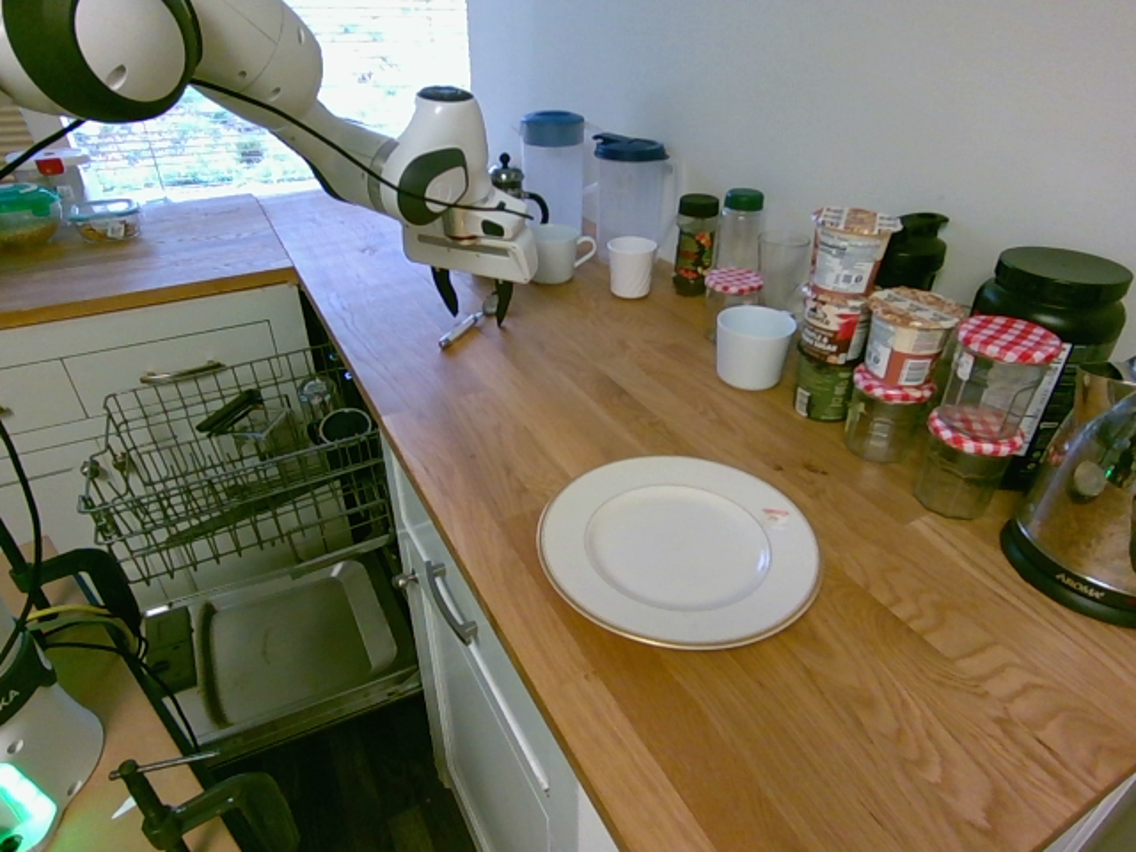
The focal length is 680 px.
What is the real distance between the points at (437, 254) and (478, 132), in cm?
20.4
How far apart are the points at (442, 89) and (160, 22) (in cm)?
41.8
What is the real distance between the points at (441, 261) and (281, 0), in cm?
43.9
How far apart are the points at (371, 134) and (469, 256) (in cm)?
21.1
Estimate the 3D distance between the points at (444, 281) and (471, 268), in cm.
6.7
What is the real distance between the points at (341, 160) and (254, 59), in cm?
25.1
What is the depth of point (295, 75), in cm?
58.6
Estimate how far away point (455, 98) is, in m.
0.793
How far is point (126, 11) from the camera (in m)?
0.412
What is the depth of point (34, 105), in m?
0.458
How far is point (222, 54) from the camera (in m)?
0.536
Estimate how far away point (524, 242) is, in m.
0.921
